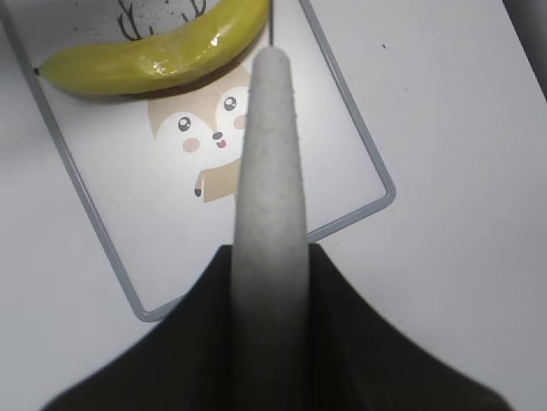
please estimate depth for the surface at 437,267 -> 33.7 centimeters from the camera.
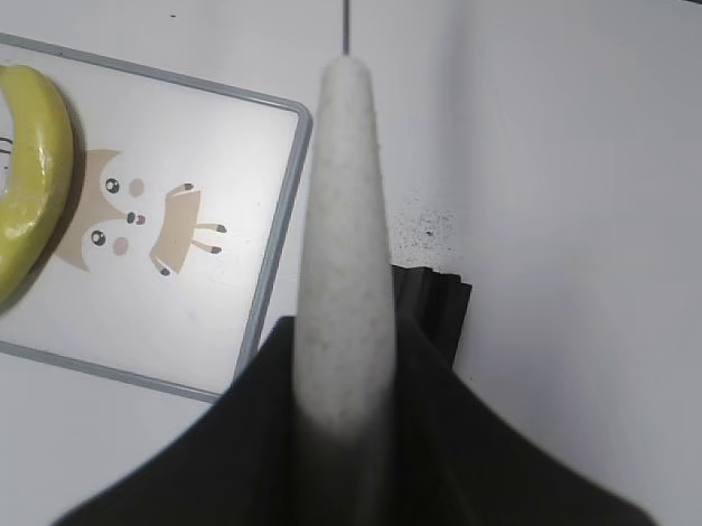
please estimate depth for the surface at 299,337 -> 9.6 centimeters from the camera.
